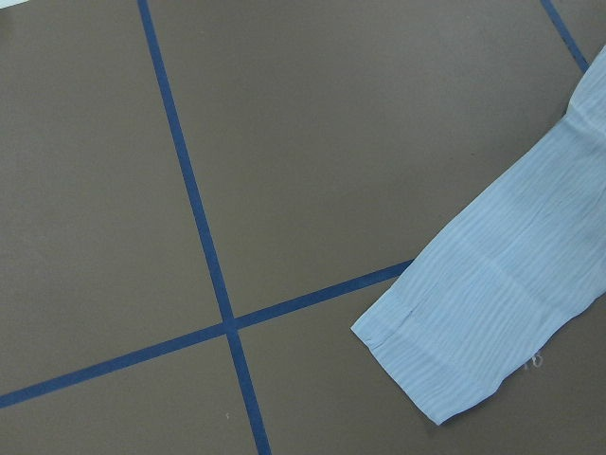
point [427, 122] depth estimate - 42 centimetres
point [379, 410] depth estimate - 35 centimetres
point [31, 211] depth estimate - 40 centimetres
